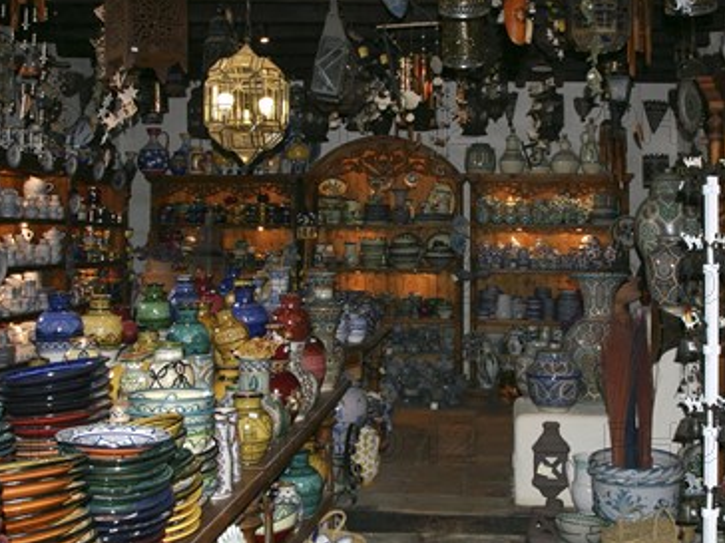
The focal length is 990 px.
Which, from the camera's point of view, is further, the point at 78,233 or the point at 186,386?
the point at 78,233

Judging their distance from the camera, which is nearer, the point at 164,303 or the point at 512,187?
the point at 164,303

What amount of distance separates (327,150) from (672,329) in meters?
4.01

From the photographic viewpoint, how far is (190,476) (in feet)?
7.12

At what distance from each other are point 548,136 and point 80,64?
4104 millimetres

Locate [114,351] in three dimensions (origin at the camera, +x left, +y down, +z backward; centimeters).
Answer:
(71, 23, -284)

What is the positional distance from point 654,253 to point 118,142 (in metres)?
5.91

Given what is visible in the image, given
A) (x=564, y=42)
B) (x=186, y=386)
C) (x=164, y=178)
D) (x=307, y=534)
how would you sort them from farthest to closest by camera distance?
(x=164, y=178)
(x=564, y=42)
(x=307, y=534)
(x=186, y=386)

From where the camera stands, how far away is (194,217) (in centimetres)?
878

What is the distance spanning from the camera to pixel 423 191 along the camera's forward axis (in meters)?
8.85

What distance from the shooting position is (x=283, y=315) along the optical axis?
3866 millimetres

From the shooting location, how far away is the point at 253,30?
717 centimetres

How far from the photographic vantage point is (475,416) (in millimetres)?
7080

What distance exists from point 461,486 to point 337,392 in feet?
6.93

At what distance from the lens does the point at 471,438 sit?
23.2 ft

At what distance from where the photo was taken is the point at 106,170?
26.8 ft

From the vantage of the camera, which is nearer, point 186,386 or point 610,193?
point 186,386

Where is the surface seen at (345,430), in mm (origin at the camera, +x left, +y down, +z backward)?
(91, 857, -5296)

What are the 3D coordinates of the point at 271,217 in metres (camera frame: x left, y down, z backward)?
(0.79, -0.47, -8.69)

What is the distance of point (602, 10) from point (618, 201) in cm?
493

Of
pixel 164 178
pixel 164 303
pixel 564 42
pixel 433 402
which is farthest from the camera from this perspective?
pixel 164 178

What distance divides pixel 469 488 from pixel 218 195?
417cm

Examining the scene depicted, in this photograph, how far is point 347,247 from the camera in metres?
8.62
